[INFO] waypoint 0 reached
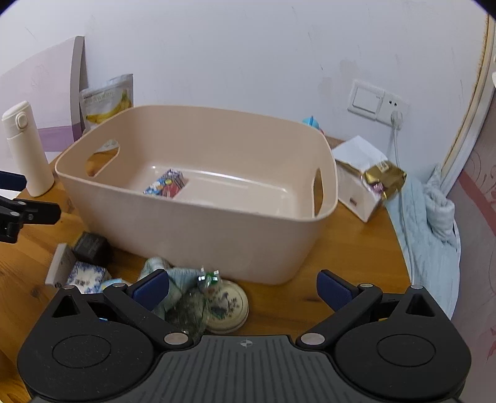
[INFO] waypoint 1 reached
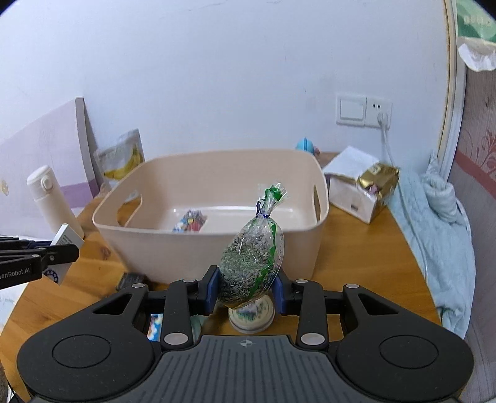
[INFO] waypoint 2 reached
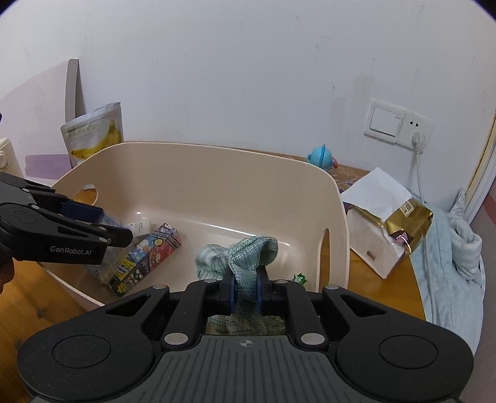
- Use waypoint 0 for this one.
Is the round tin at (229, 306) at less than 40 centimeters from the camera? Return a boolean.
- true
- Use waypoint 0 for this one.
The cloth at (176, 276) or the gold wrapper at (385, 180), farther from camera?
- the gold wrapper
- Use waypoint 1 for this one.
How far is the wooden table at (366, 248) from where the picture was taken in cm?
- roughly 32.8 centimeters
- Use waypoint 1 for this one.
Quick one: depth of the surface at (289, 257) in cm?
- roughly 22.8 centimeters
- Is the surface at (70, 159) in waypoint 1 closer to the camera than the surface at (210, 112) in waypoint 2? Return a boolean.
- false
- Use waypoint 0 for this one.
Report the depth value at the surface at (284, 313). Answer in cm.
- roughly 22.7 centimeters
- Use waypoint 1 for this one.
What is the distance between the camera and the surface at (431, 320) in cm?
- roughly 20.9 centimeters
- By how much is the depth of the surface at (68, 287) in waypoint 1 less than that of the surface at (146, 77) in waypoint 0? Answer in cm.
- 20.7 centimeters
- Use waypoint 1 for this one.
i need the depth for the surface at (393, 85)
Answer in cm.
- roughly 47.3 centimeters
